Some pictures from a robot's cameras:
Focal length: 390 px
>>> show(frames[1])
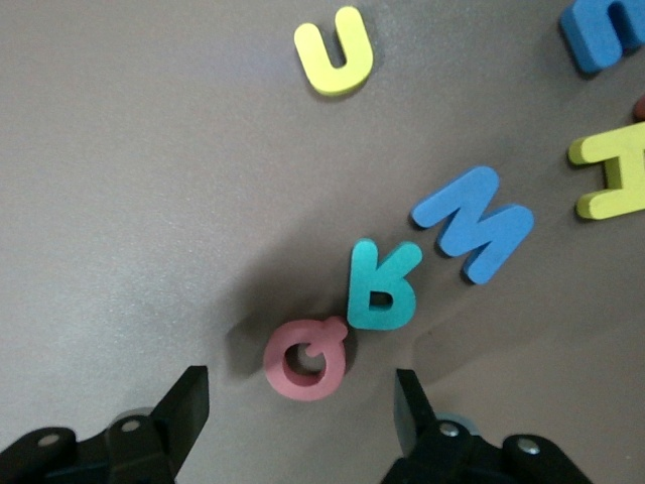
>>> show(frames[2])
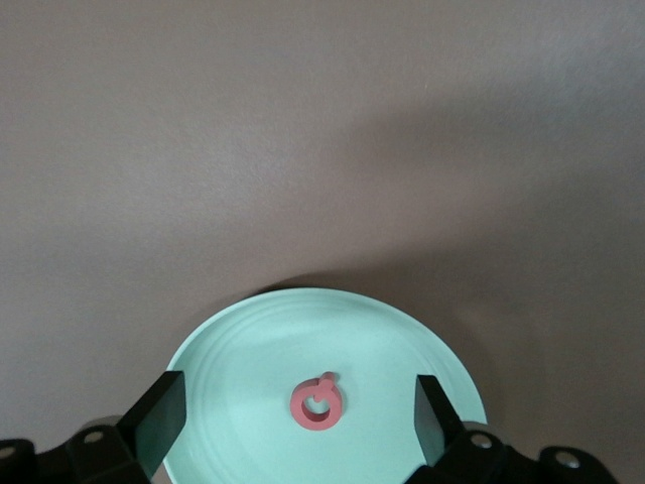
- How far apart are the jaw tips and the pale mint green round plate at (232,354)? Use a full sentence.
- The pale mint green round plate at (232,354) lies roughly 9.6 cm from the fingertips.
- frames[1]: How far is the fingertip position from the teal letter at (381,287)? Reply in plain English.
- Straight-line range from the fingertips to the teal letter at (381,287): 5.9 cm.
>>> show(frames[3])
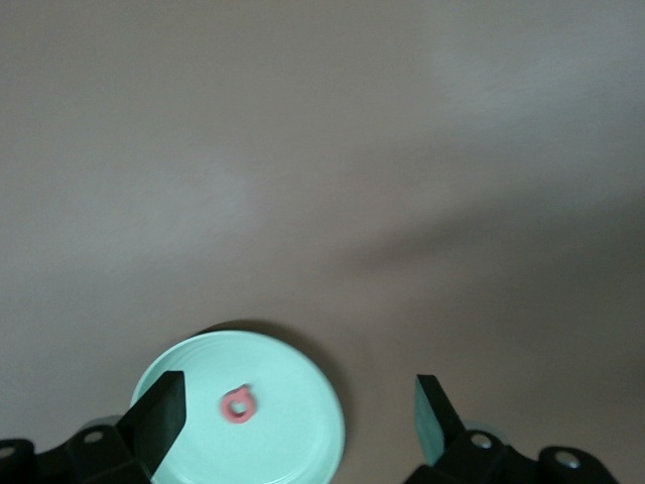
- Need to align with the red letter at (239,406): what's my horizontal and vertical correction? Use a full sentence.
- The sideways and vertical offset from the gripper's axis to the red letter at (239,406) is 7.4 cm to the left and 11.3 cm down.
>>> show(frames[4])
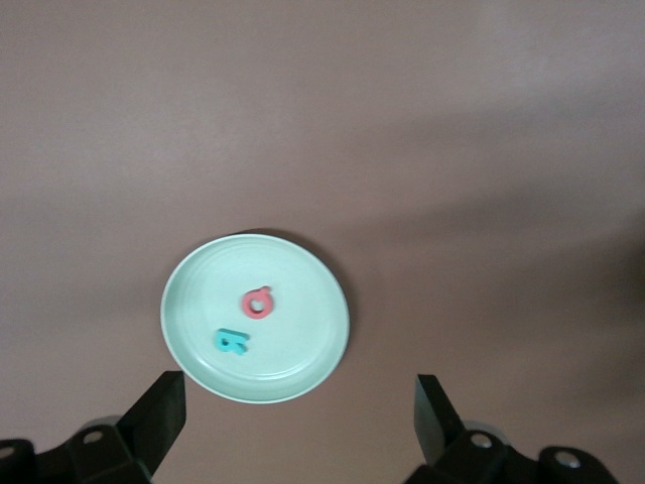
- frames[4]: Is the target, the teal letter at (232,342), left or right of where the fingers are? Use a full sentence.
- The lateral correction needed for the teal letter at (232,342) is to the left.
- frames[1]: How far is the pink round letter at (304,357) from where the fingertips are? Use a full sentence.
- Distance from the claw tips to the pink round letter at (304,357) is estimated at 1.7 cm.
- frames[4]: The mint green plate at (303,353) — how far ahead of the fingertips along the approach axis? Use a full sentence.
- The axial distance from the jaws to the mint green plate at (303,353) is 27.4 cm.
